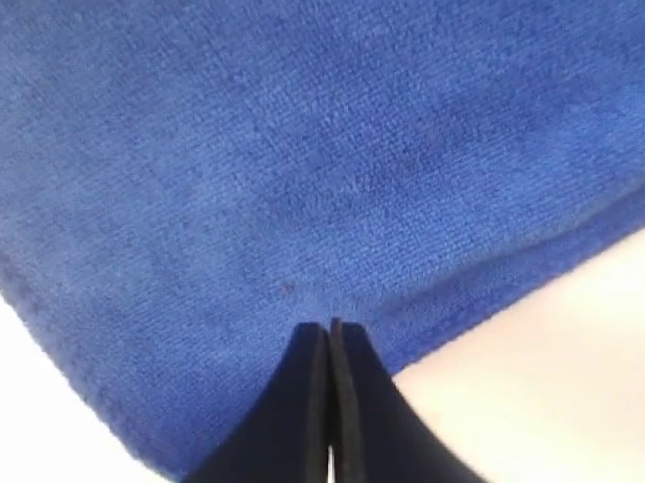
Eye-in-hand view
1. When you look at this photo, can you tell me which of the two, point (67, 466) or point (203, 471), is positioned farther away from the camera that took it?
point (67, 466)
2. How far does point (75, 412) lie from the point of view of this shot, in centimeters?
16.1 cm
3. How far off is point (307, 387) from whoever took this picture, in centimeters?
9.2 cm
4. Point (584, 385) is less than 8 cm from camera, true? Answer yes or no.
no
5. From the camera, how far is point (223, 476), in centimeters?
7.1 cm
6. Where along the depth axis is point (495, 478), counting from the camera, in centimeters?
17.4 cm
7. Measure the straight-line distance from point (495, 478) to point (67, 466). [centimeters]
11.5 cm
